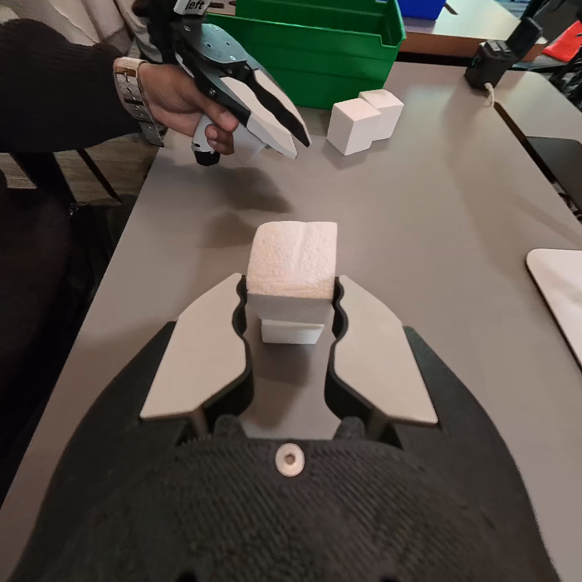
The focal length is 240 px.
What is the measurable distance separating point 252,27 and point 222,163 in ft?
0.637

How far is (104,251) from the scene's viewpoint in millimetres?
338

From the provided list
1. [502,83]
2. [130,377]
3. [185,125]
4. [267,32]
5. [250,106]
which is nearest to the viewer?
[130,377]

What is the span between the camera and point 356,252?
11.17 inches

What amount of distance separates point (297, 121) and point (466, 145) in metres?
0.317

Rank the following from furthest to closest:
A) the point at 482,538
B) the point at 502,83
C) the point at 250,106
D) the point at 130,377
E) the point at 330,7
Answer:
the point at 502,83
the point at 330,7
the point at 250,106
the point at 130,377
the point at 482,538

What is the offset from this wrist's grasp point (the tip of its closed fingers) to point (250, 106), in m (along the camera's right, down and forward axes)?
(-0.037, -0.166, 0.083)

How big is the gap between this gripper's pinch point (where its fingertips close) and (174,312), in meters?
0.147

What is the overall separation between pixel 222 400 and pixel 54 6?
43.77 inches

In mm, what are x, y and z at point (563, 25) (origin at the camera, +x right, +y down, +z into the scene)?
(2295, -2233, 2055)

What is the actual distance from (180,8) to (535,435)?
1.552 feet

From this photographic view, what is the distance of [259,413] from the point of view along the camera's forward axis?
7.83 inches

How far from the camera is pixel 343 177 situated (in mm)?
347

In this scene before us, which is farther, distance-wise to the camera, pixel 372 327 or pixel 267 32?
pixel 267 32

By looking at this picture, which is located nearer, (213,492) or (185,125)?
(213,492)

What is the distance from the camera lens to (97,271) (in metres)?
0.316

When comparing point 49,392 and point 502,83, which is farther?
point 502,83

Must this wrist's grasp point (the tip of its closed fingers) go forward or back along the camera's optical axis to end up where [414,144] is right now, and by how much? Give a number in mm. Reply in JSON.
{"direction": "forward", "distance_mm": 251}

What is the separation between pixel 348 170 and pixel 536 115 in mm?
430

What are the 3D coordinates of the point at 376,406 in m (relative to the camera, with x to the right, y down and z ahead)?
(0.023, 0.031, 0.065)

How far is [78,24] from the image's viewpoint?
0.662 m

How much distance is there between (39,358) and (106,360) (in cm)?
8.5

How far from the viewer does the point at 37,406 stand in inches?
9.26

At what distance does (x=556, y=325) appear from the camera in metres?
0.252

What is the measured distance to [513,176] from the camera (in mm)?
370

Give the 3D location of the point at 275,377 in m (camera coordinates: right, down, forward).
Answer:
(-0.014, 0.075, 0.213)

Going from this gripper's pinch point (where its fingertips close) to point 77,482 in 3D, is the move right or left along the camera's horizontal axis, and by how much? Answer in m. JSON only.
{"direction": "left", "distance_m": 0.043}
